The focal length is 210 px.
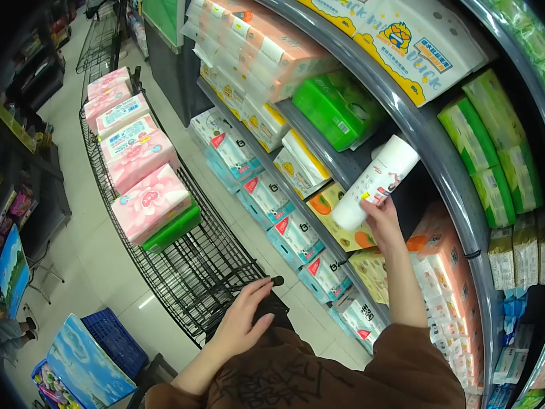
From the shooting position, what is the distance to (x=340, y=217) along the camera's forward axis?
1.539 ft

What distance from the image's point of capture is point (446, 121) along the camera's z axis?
339mm

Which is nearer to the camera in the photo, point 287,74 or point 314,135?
point 287,74

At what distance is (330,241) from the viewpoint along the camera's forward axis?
0.928 metres

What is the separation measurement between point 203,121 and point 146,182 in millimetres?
1123

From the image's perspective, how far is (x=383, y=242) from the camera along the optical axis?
0.413 m

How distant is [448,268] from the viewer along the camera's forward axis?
16.26 inches

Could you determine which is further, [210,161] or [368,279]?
[210,161]

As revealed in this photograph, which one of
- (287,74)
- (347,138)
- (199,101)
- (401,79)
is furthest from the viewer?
(199,101)

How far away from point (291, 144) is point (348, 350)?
177.9 centimetres

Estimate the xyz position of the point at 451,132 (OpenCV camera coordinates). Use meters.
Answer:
(0.425, -0.188, 0.346)

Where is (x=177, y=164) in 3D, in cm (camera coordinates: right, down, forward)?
(-20.2, -8.7, 40.5)

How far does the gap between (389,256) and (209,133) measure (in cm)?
125.4

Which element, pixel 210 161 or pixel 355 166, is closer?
pixel 355 166

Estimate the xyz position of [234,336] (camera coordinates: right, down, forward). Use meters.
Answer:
(-0.066, 0.215, 0.292)

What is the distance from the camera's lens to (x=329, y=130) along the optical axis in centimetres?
56.0

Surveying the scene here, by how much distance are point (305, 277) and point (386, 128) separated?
1.026 m

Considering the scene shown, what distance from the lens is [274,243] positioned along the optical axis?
1297 mm

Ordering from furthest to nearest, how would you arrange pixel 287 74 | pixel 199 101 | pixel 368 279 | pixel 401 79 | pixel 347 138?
1. pixel 199 101
2. pixel 368 279
3. pixel 347 138
4. pixel 287 74
5. pixel 401 79

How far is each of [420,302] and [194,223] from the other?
0.534 meters

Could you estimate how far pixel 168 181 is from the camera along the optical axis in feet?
1.115

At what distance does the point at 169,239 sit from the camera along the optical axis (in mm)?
415

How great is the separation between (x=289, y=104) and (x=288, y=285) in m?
1.249
